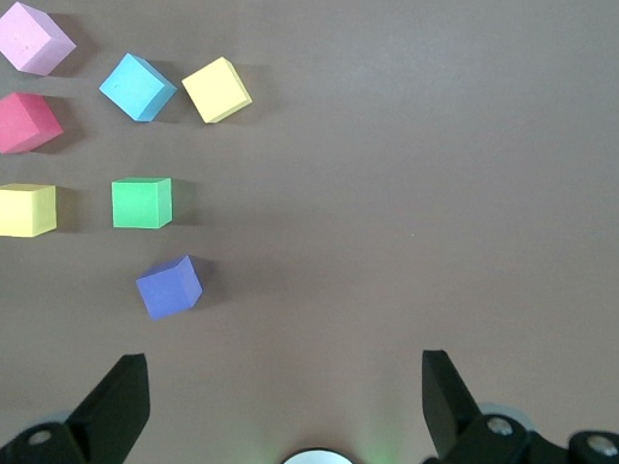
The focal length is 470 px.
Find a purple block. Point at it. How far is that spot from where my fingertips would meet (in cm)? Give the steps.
Where the fingertips would meet: at (285, 360), depth ≈ 16.4 cm
Purple block: at (27, 35), depth ≈ 57.3 cm
Forward = object depth − fingertip depth = 57.3 − 16.4 = 40.9 cm
Right of the fingertips ≈ -34.9 cm
Down from the fingertips ≈ -25.3 cm
Distance = √(forward² + right² + down²) = √(40.9² + (-34.9)² + (-25.3)²) = 59.4 cm
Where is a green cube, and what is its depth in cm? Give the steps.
Pixel: (141, 201)
Opposite edges: (112, 203), (171, 203)
Size in the image = 171 − 112 = 59 px
True size ≈ 7.5 cm
Depth = focal length × true size / size in the image = 470 × 7.5 / 59 = 59.7 cm
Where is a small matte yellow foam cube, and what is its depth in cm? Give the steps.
Pixel: (215, 89)
Opposite edges: (203, 67), (230, 114)
Size in the image = √((230 − 203)² + (114 − 67)²) = 54 px
True size ≈ 6.6 cm
Depth = focal length × true size / size in the image = 470 × 6.6 / 54 = 57.4 cm
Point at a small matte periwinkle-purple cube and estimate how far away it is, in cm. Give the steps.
Pixel: (171, 287)
Opposite edges: (142, 297), (197, 278)
Size in the image = √((197 − 142)² + (297 − 278)²) = 58 px
True size ≈ 7.6 cm
Depth = focal length × true size / size in the image = 470 × 7.6 / 58 = 61.6 cm
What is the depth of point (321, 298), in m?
0.685
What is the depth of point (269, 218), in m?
0.668
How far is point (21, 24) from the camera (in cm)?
57.1
